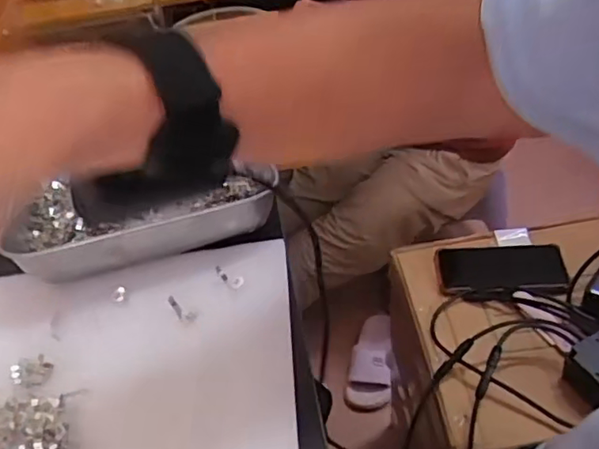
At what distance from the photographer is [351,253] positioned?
1.115 meters

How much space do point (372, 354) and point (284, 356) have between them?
34.29 inches

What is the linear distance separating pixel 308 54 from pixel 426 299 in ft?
1.711

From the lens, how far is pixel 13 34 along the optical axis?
1.220 meters

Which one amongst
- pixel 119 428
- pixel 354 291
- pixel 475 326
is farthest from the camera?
pixel 354 291

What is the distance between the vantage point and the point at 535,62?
26.5cm

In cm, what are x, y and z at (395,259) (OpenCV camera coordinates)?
(13.3, 4.9, 80.7)

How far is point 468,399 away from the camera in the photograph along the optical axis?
621 mm

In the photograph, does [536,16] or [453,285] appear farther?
[453,285]

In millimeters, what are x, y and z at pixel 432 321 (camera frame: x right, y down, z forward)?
(162, 118, 706)

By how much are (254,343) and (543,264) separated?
502 millimetres

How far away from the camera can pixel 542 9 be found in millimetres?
254

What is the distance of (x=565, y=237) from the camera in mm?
772

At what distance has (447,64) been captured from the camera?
290 mm

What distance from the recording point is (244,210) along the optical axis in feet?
1.408

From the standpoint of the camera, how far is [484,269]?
29.63 inches

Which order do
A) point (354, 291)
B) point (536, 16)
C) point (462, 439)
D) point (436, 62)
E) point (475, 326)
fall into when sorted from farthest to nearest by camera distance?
point (354, 291)
point (475, 326)
point (462, 439)
point (436, 62)
point (536, 16)

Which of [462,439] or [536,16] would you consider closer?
[536,16]

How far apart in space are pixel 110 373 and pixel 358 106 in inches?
8.88

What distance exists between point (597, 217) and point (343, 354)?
29.94 inches

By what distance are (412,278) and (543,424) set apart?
9.57 inches

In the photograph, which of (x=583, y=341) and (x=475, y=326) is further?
(x=475, y=326)

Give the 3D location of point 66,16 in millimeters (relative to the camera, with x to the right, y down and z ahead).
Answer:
(-560, -503, 1443)
